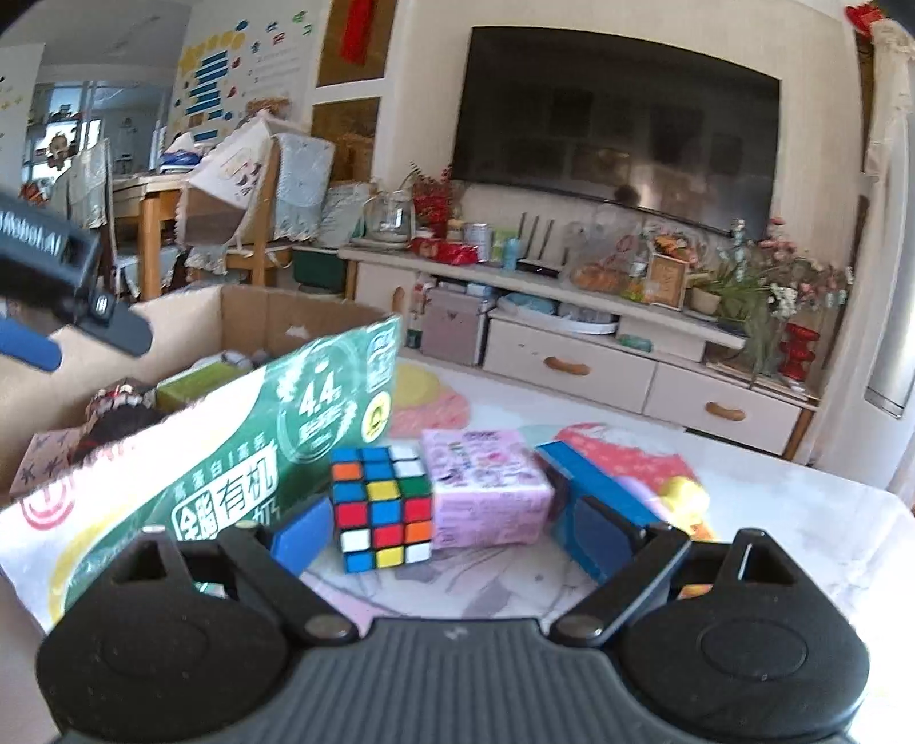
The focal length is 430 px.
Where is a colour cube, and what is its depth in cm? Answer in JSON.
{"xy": [379, 491], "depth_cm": 19.8}
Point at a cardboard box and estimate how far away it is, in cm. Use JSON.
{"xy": [249, 450], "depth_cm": 18.3}
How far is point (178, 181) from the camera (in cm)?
117.2
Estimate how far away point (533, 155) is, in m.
1.291
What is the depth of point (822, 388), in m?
0.981
